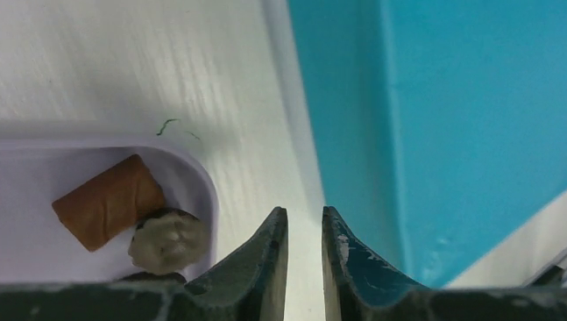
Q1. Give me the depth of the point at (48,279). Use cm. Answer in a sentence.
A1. I'd estimate 15.2 centimeters.

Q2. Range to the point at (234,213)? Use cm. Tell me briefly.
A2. Maybe 18.5 centimeters.

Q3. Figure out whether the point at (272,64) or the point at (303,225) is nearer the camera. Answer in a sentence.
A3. The point at (272,64) is nearer the lens.

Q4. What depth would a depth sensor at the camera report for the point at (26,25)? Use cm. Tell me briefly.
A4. About 12.4 centimeters from the camera.

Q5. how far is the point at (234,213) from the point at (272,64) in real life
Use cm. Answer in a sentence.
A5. It comes to 7.2 centimeters.

